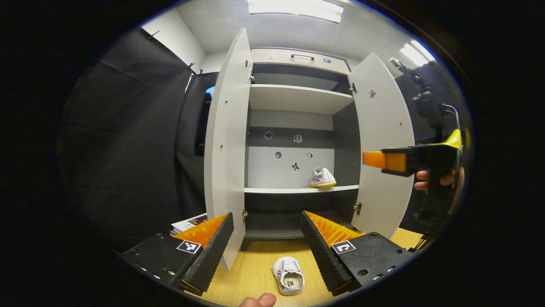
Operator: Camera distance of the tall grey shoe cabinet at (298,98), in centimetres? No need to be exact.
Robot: 57 cm.
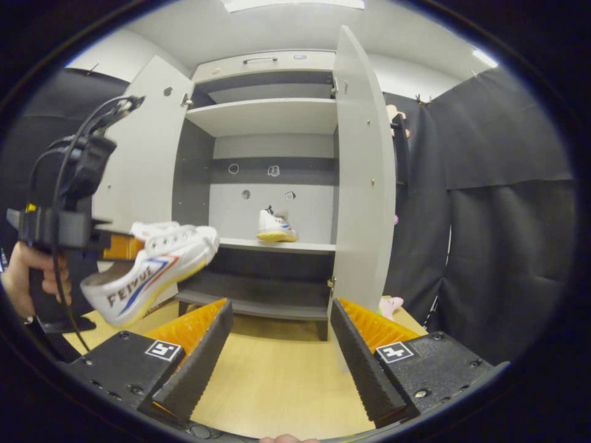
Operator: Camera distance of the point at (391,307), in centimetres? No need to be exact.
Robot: 66 cm.
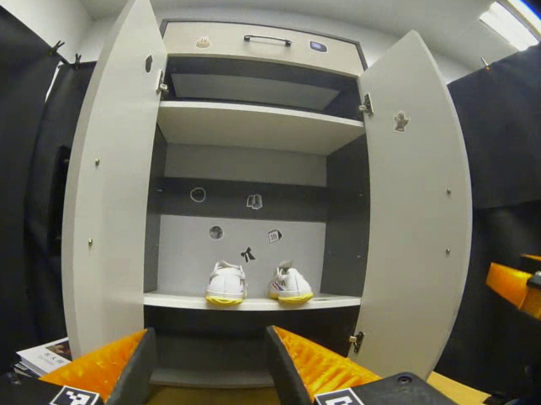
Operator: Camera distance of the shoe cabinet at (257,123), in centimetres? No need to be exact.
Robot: 60 cm.
